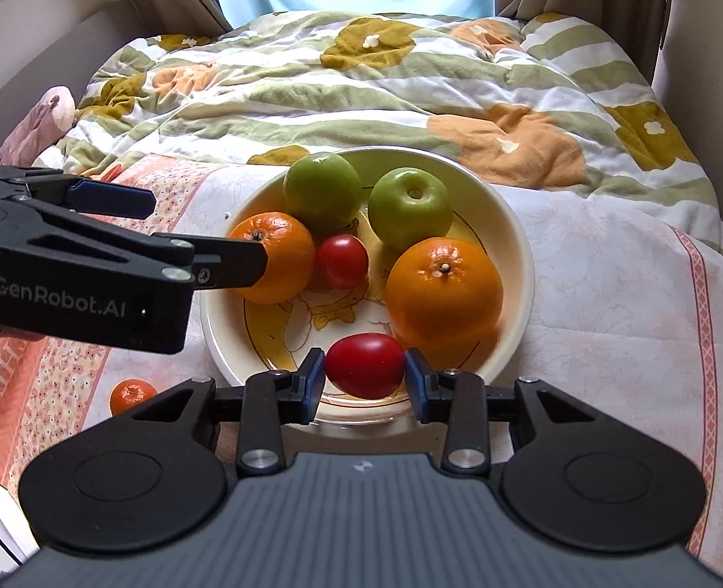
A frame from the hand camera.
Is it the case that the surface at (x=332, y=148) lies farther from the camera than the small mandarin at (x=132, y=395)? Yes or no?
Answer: yes
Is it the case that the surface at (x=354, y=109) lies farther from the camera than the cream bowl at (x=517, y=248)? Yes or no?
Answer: yes
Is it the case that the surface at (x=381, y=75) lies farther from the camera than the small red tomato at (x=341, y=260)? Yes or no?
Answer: yes
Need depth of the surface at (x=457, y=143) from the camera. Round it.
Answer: 52 centimetres
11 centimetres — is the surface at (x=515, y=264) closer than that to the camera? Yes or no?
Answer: no
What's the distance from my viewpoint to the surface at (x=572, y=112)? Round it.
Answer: 51 centimetres
